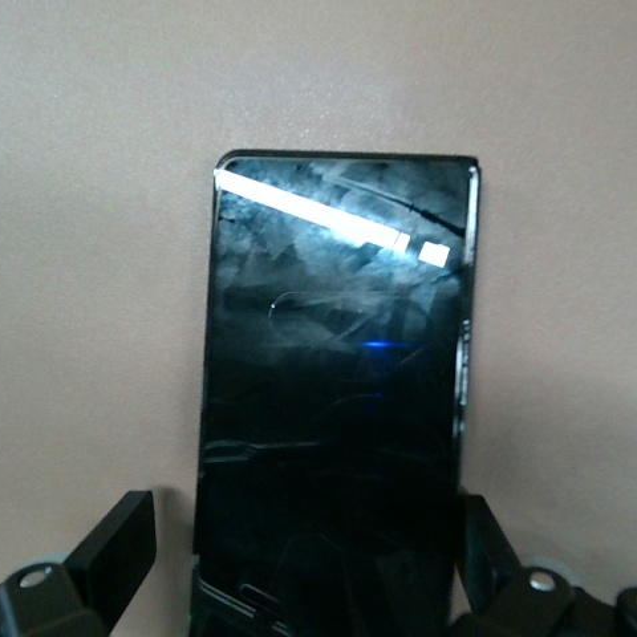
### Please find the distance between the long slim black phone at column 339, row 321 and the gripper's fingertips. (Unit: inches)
roughly 2.6 inches

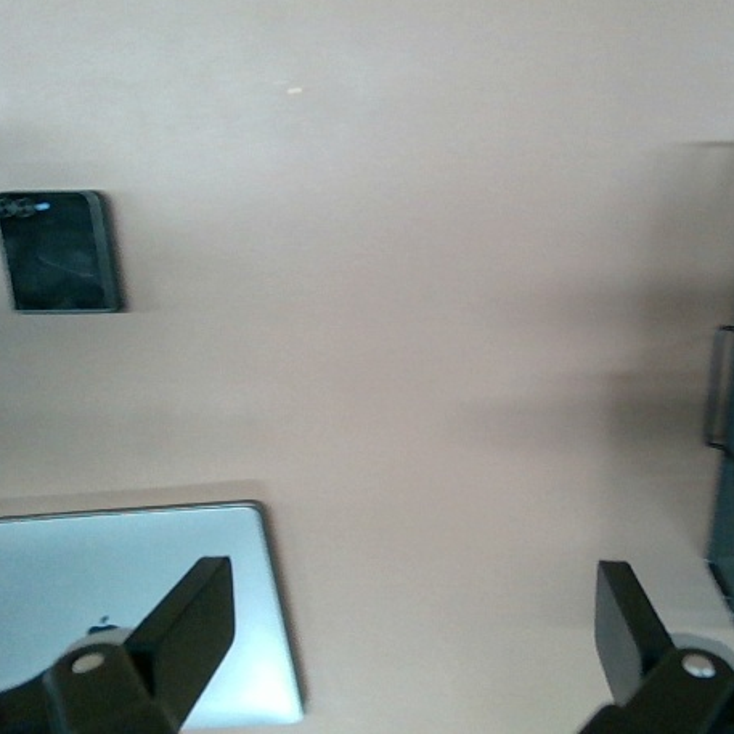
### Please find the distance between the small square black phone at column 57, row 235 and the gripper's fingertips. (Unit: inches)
roughly 15.8 inches

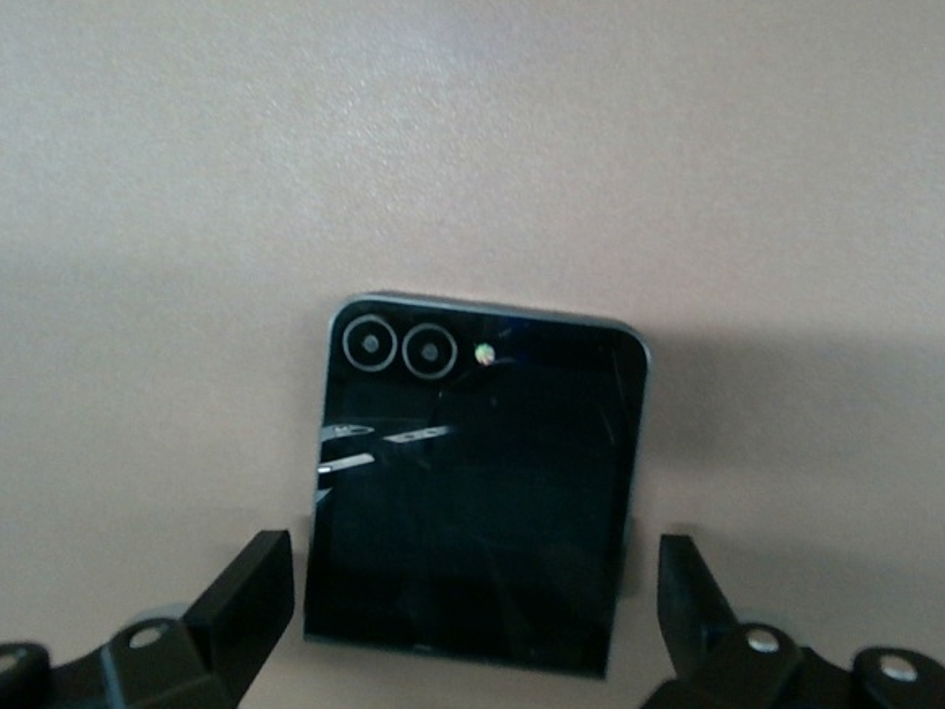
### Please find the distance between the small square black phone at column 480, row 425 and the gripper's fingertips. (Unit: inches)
roughly 1.6 inches

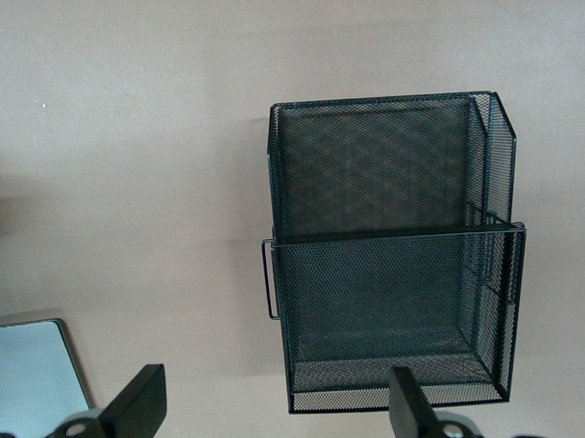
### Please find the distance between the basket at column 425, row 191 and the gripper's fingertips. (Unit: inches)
roughly 15.7 inches

